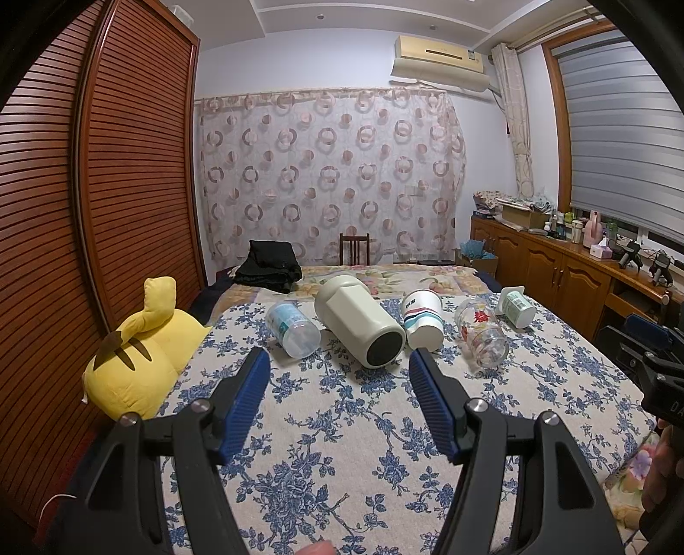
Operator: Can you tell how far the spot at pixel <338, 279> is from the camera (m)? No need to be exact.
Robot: Approximately 0.39 metres.
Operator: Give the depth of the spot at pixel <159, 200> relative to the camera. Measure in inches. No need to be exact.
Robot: Approximately 33 inches.
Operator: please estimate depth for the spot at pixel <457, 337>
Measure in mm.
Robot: Approximately 384 millimetres.
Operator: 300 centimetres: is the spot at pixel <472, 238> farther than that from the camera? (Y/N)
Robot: N.
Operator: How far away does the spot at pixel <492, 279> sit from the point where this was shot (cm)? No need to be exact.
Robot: Approximately 133 centimetres.
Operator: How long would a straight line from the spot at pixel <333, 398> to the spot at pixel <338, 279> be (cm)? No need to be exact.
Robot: Approximately 18 centimetres.
